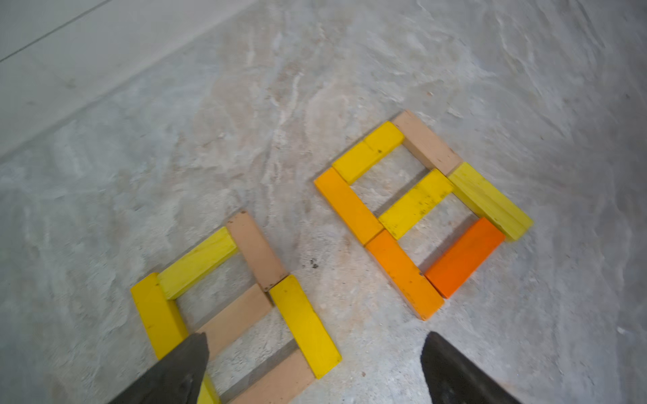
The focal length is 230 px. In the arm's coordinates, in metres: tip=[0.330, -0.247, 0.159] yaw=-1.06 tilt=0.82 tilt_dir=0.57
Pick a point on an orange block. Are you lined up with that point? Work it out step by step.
Orange block: at (450, 271)
Spot straight below the gripper: (324, 314)
Offset right in the picture: about 0.127 m
Offset up in the picture: about 0.038 m
Picture right, in the arm's axes = (cos(yaw), sin(yaw)) = (cos(-1.06), sin(-1.06)) = (0.489, -0.872)
Picture up, in the arm's axes = (-sin(yaw), cos(yaw)) = (0.872, 0.489)
Move = offset right * picture right + offset up * picture up = 0.127 * (0.489, -0.872) + 0.038 * (0.872, 0.489) = (0.095, -0.092) m
New position = tip + move = (0.330, -0.247) + (0.095, -0.092) = (0.425, -0.339) m
Distance to move = sqrt(0.095^2 + (-0.092)^2) = 0.132 m
Lined up (within 0.02 m)? 0.132 >= 0.02, so no
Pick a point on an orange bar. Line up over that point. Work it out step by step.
Orange bar: at (353, 212)
Spot straight below the gripper: (324, 314)
Offset right in the picture: about 0.035 m
Offset up in the picture: about 0.099 m
Picture right, in the arm's axes = (cos(yaw), sin(yaw)) = (cos(-1.06), sin(-1.06)) = (0.489, -0.872)
Picture up, in the arm's axes = (-sin(yaw), cos(yaw)) = (0.872, 0.489)
Move = offset right * picture right + offset up * picture up = 0.035 * (0.489, -0.872) + 0.099 * (0.872, 0.489) = (0.103, 0.018) m
New position = tip + move = (0.330, -0.247) + (0.103, 0.018) = (0.433, -0.229) m
Distance to move = sqrt(0.103^2 + 0.018^2) = 0.105 m
Lined up to begin with (within 0.02 m)? 0.105 >= 0.02, so no
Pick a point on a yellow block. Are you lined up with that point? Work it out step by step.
Yellow block: at (322, 355)
Spot straight below the gripper: (324, 314)
Offset right in the picture: about -0.002 m
Offset up in the picture: about -0.032 m
Picture right, in the arm's axes = (cos(yaw), sin(yaw)) = (cos(-1.06), sin(-1.06)) = (0.489, -0.872)
Picture up, in the arm's axes = (-sin(yaw), cos(yaw)) = (0.872, 0.489)
Move = offset right * picture right + offset up * picture up = -0.002 * (0.489, -0.872) + (-0.032) * (0.872, 0.489) = (-0.029, -0.014) m
New position = tip + move = (0.330, -0.247) + (-0.029, -0.014) = (0.301, -0.261) m
Distance to move = sqrt((-0.029)^2 + (-0.014)^2) = 0.032 m
Lined up (within 0.02 m)? 0.032 >= 0.02, so no
